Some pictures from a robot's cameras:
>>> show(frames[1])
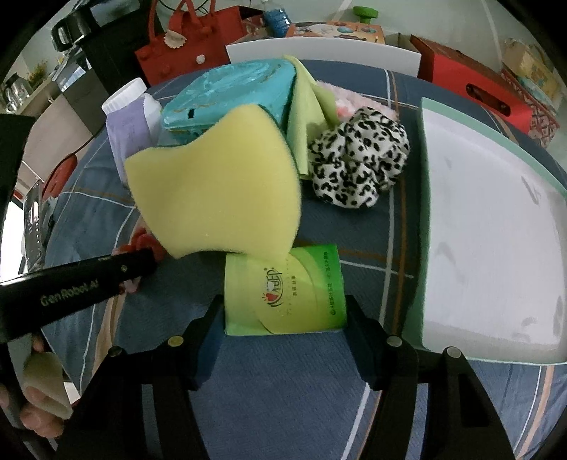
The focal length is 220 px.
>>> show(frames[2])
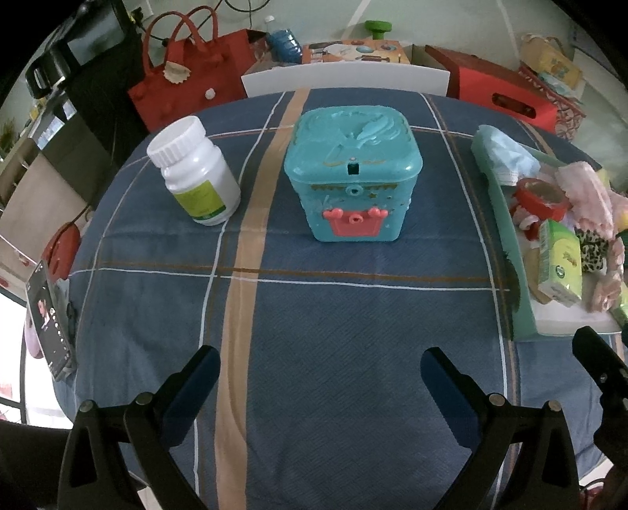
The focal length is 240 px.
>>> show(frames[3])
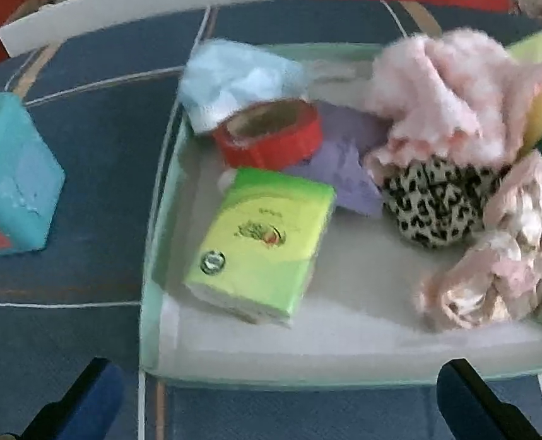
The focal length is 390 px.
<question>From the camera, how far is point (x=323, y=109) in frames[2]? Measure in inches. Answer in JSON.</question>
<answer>{"estimate_in": 5.6}</answer>
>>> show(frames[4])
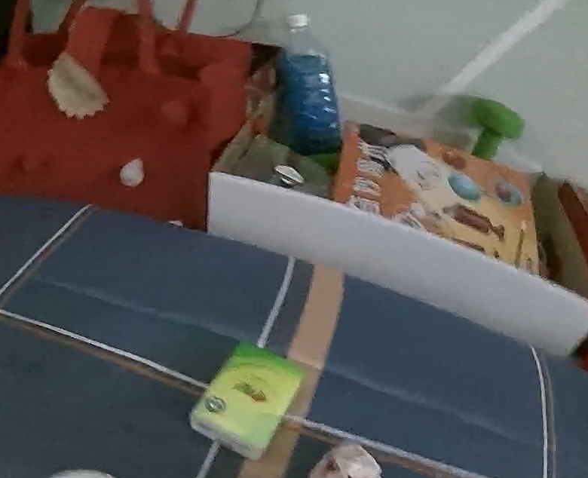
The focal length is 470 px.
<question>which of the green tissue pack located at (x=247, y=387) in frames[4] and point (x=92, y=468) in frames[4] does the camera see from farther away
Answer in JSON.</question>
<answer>{"estimate": "green tissue pack located at (x=247, y=387) in frames[4]"}</answer>
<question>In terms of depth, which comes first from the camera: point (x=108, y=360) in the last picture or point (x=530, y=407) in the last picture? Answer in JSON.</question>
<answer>{"estimate": "point (x=108, y=360) in the last picture"}</answer>
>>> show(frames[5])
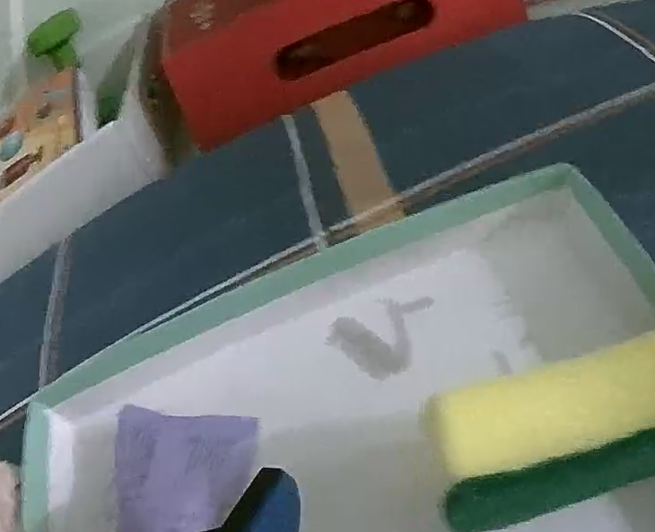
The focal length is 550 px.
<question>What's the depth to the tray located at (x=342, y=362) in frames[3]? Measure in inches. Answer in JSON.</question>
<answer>{"estimate_in": 6.6}</answer>
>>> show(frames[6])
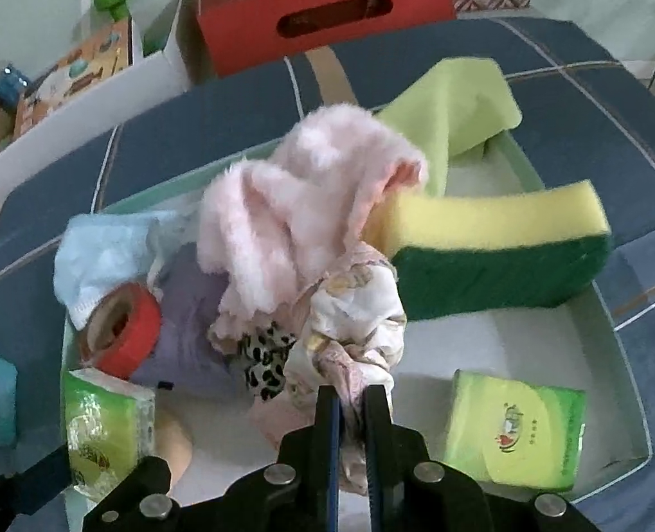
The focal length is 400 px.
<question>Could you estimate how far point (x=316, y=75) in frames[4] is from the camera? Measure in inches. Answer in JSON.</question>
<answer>{"estimate_in": 23.5}</answer>
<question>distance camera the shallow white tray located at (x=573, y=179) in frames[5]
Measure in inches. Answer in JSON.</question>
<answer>{"estimate_in": 8.5}</answer>
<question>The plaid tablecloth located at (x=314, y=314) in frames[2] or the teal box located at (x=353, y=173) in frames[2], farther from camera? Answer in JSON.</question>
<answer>{"estimate": "plaid tablecloth"}</answer>
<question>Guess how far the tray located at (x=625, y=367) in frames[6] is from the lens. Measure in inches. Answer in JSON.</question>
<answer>{"estimate_in": 5.4}</answer>
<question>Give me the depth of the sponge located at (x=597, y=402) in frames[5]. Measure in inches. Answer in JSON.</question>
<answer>{"estimate_in": 4.6}</answer>
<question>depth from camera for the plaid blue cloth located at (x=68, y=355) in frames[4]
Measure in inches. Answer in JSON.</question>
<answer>{"estimate_in": 10.9}</answer>
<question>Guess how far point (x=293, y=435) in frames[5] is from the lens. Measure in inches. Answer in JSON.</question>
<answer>{"estimate_in": 8.7}</answer>
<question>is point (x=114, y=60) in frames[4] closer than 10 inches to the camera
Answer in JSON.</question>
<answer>{"estimate": false}</answer>
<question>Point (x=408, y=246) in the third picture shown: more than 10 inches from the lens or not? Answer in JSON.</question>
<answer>{"estimate": false}</answer>
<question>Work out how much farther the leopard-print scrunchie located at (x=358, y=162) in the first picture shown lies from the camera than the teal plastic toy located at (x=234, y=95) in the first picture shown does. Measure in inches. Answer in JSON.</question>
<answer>{"estimate_in": 1.2}</answer>
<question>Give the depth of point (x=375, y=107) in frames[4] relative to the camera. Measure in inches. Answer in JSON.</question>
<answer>{"estimate_in": 26.1}</answer>
